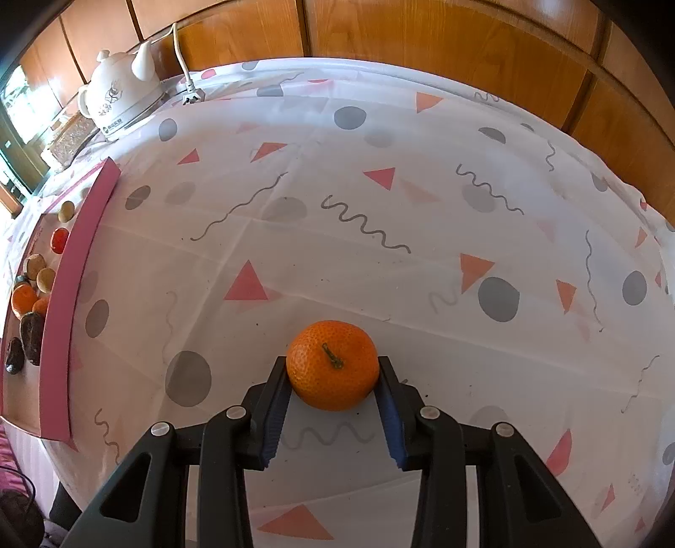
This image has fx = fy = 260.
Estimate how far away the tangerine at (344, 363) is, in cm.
10.3
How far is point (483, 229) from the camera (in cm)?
15.8
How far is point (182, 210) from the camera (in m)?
0.175
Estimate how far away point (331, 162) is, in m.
0.189
